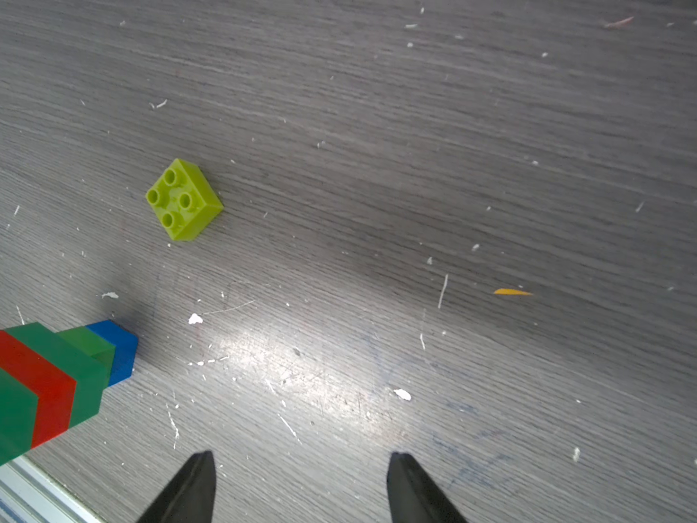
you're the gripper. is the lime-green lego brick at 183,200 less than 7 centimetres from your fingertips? No
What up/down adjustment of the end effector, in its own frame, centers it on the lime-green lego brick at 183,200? 4.7 centimetres up
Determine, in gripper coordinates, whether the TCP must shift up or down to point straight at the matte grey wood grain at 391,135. Up
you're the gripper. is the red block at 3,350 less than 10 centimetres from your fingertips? No
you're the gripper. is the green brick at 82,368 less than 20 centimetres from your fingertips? Yes
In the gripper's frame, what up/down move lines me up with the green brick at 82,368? 3.7 centimetres down
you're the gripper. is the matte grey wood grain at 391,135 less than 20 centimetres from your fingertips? Yes
